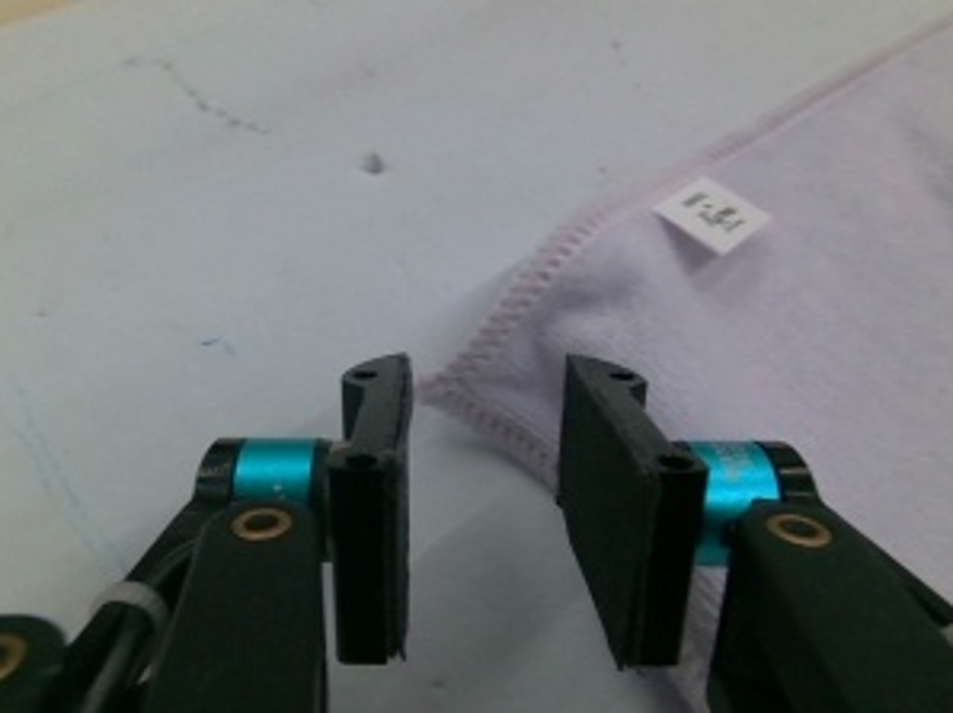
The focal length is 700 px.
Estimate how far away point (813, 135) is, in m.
0.178
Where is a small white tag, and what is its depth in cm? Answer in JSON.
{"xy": [705, 209], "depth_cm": 16.1}
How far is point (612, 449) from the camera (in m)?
0.081
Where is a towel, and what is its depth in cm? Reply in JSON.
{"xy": [884, 340], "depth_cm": 14.6}
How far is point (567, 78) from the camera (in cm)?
18.3
